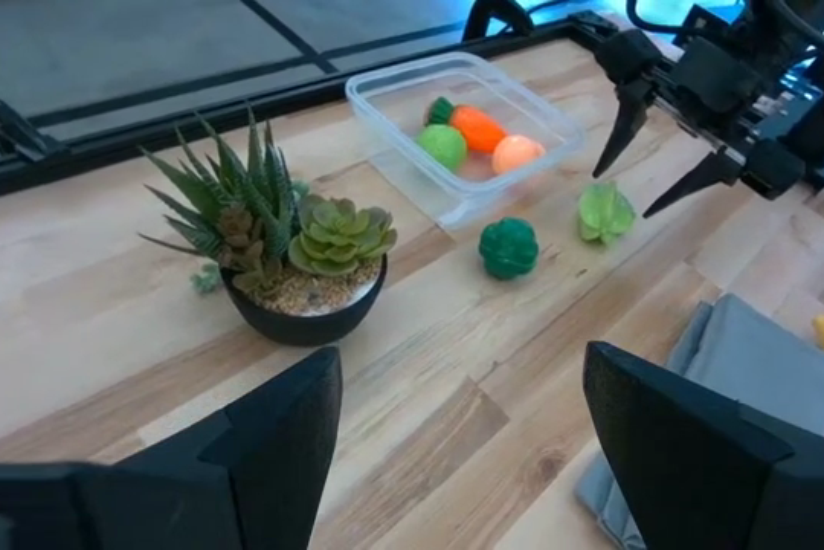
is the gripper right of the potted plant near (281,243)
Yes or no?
Yes

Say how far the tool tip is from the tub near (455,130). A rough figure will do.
15 inches

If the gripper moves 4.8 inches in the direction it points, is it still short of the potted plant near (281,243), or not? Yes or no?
Yes

